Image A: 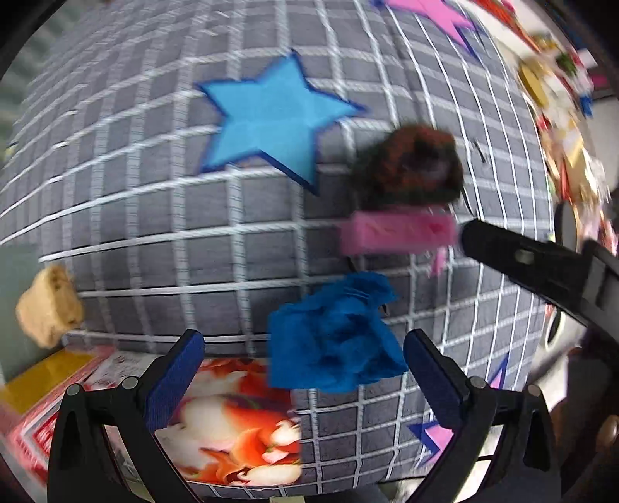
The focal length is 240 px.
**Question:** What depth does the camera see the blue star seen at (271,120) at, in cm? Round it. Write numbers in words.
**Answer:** fifteen centimetres

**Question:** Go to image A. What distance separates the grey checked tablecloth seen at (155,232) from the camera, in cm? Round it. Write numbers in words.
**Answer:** fifteen centimetres

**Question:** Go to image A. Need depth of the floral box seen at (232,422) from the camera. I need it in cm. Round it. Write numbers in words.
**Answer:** ten centimetres

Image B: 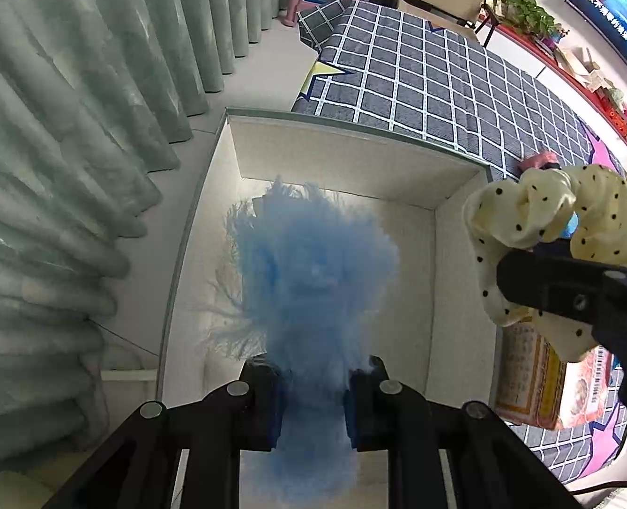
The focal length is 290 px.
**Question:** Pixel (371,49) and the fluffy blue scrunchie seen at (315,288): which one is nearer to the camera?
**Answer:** the fluffy blue scrunchie seen at (315,288)

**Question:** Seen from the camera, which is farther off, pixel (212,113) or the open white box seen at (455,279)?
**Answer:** pixel (212,113)

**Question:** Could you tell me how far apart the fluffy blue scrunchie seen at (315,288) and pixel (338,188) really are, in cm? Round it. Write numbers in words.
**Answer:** twenty centimetres

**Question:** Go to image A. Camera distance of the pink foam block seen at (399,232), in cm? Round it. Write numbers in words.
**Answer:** fourteen centimetres

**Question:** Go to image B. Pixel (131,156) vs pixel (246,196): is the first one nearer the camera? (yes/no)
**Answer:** no

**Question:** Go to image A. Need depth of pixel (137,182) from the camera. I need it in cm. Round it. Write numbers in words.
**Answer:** fourteen centimetres

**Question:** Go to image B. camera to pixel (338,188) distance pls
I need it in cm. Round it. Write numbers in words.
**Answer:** twenty-seven centimetres

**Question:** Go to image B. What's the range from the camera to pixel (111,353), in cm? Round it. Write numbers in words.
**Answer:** sixty-nine centimetres

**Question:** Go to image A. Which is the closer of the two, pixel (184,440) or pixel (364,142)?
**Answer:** pixel (184,440)

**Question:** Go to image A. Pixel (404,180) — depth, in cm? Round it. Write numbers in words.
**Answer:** fourteen centimetres

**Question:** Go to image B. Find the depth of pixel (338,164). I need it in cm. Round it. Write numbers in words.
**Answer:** twenty-three centimetres

